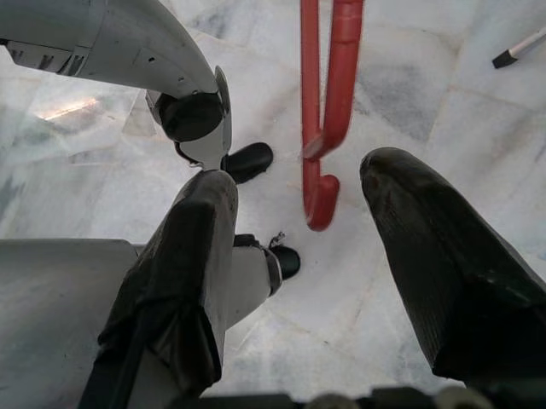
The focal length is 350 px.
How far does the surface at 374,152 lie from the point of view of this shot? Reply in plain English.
Depth: 3.8 inches.
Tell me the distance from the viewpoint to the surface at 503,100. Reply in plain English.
Somewhere near 26.5 inches.
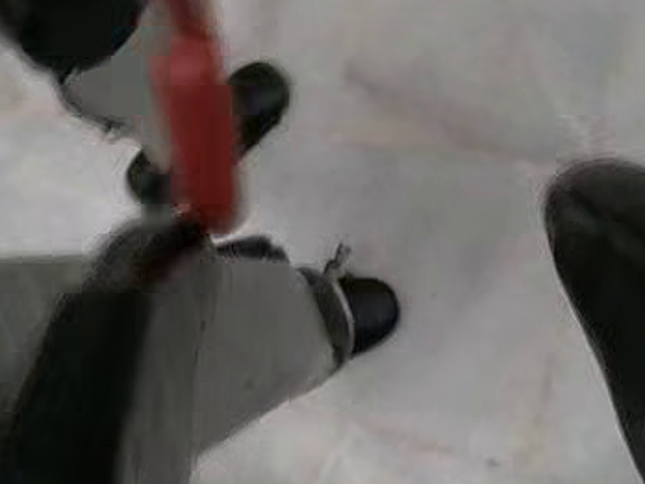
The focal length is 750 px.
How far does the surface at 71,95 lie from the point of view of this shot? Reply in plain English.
Depth: 17.9 inches.
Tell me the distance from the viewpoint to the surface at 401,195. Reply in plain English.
Somewhere near 26.8 inches.
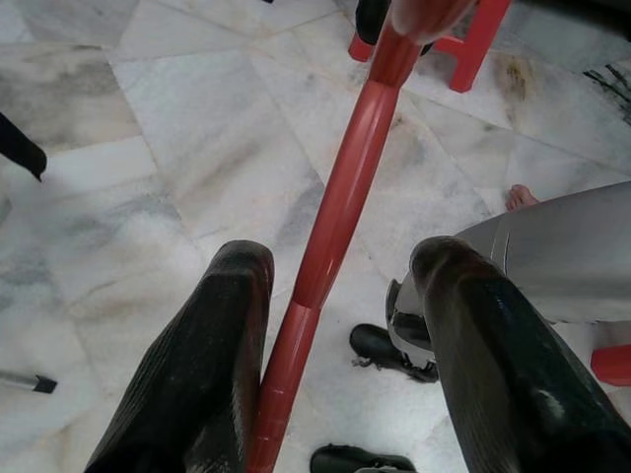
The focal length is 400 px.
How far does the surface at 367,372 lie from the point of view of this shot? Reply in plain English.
Depth: 29.5 inches.
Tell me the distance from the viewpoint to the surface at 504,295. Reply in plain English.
Somewhere near 2.8 inches.
